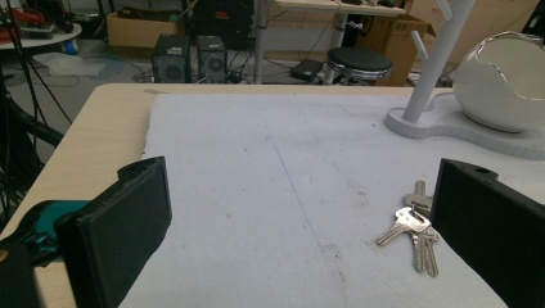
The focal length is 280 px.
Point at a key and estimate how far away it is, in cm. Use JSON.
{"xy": [408, 223], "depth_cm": 22.8}
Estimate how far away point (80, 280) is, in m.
0.056
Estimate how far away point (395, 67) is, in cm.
228.8
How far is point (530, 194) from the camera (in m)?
0.282
